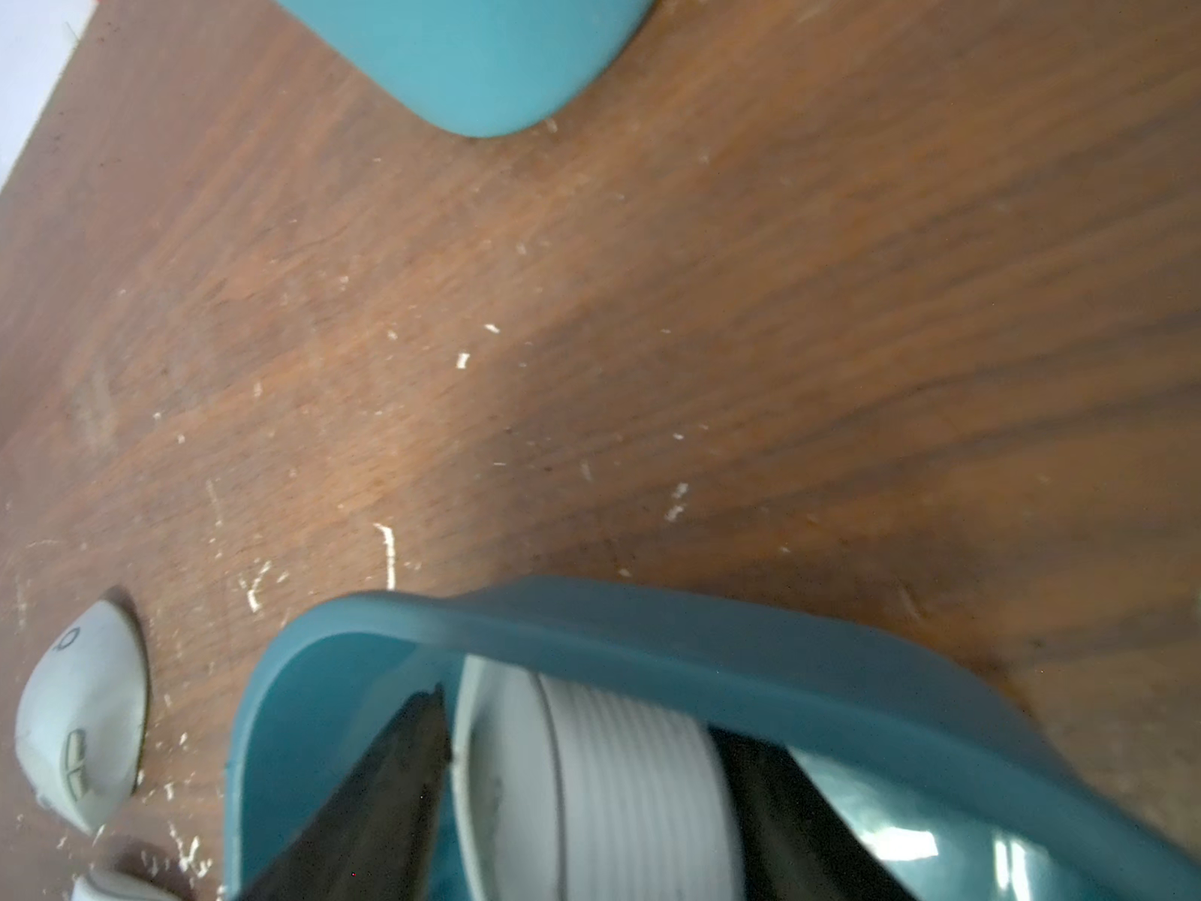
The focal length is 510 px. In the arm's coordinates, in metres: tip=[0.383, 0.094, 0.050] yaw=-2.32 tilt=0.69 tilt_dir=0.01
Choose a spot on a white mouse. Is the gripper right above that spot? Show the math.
White mouse: pixel (82, 699)
Where the gripper would land: (572, 726)
Error right in the image ≈ -0.271 m
Error up in the image ≈ -0.062 m (as if seen from straight overhead; perspective puts the point's pixel above the landing spot)
Image right, in the arm's axes = (cos(yaw), sin(yaw)) = (cos(-2.32), sin(-2.32)) = (-0.681, -0.732)
Image up, in the arm's axes = (-sin(yaw), cos(yaw)) = (0.732, -0.681)
Move = error right × image right + error up × image up = -0.271 × (-0.681, -0.732) + (-0.062) × (0.732, -0.681) = (0.139, 0.241) m
Target = tip + move = (0.383, 0.094) + (0.139, 0.241) = (0.522, 0.335) m
Distance to move = √(0.139² + 0.241²) = 0.278 m
Lined up (within 0.02 m)? 0.278 ≥ 0.02, so no
